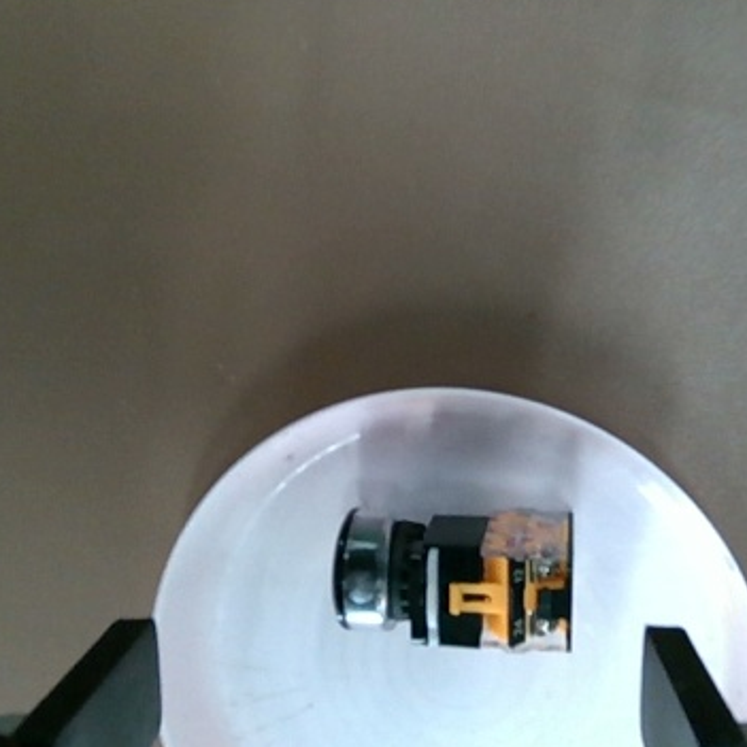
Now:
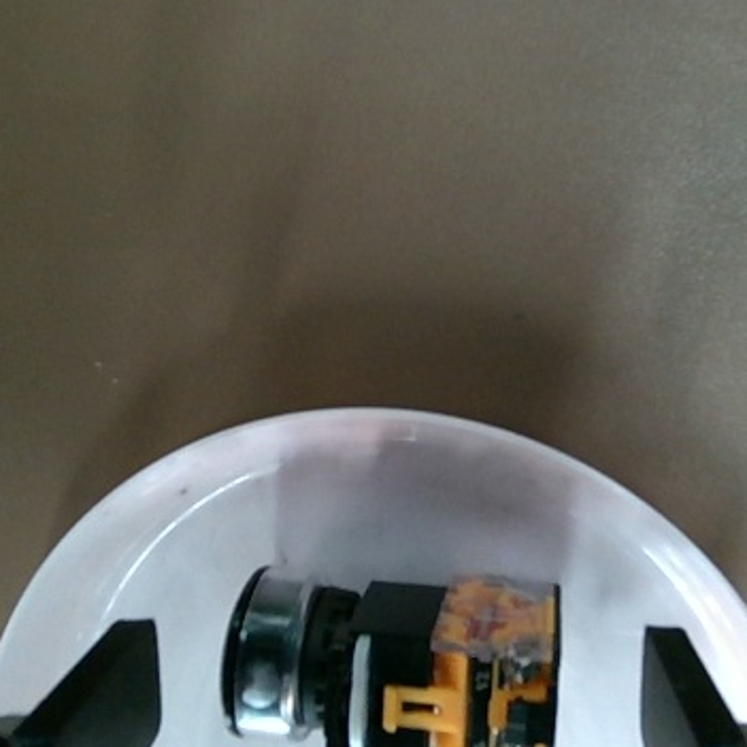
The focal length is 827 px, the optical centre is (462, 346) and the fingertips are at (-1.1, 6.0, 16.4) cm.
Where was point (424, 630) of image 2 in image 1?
[475, 543]
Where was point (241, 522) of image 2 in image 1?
[334, 476]
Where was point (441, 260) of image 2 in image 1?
[472, 276]
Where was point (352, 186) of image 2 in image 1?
[402, 226]
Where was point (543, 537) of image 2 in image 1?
[559, 476]
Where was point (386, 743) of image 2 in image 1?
[452, 624]
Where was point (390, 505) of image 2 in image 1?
[444, 456]
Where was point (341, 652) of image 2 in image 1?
[418, 560]
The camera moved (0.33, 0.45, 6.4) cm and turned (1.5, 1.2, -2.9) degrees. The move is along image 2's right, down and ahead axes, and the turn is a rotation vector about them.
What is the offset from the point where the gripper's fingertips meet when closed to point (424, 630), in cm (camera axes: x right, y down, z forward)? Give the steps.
Match in image 1: (475, 543)
Lens distortion: small
Without the rotation = (475, 543) rotated by (-1.5, -1.2, 2.9) degrees = (447, 566)
Parallax in y = 566 − 630 = -64 px
Pixels from centre = 566 − 346 = 220 px
Depth = (focal length × move down − pixels from centre × move ahead) ÷ parallax = (827 × 0.45 − 220 × 6.4) ÷ (-64) = (372.15 − 1408) ÷ (-64) = -1035.85 ÷ (-64) = 16.2 cm
Right of the camera = (x − centre x) × depth ÷ focal length = (424 − 462) × 16.2 ÷ 827 = -0.7 cm
Down from the camera = (y − centre y) × depth ÷ focal length = (630 − 346) × 16.2 ÷ 827 = 5.6 cm
From the fingertips = (right, down, depth) − fingertips = (-0.7, 5.6, 16.2) − (-1.1, 6.0, 16.4) = (0.4, -0.4, -0.2) cm
Is that point where the fingertips would close? yes
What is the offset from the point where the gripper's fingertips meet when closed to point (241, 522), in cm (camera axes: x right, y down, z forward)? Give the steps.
Match in image 1: (334, 476)
Lens distortion: small
Without the rotation = (334, 476) rotated by (-1.5, -1.2, 2.9) degrees = (309, 492)
Parallax in x = 309 − 241 = 68 px
Pixels from centre = 309 − 462 = -153 px
Depth = (focal length × move right − pixels from centre × move ahead) ÷ parallax = (827 × 0.33 − (-153) × 6.4) ÷ 68 = (272.91 − (-979.2)) ÷ 68 = 1252.11 ÷ 68 = 18.4 cm
Right of the camera = (x − centre x) × depth ÷ focal length = (241 − 462) × 18.4 ÷ 827 = -4.9 cm
Down from the camera = (y − centre y) × depth ÷ focal length = (522 − 346) × 18.4 ÷ 827 = 3.9 cm
From the fingertips = (right, down, depth) − fingertips = (-4.9, 3.9, 18.4) − (-1.1, 6.0, 16.4) = (-3.8, -2.1, 2.0) cm
Is that point where the fingertips would close? no
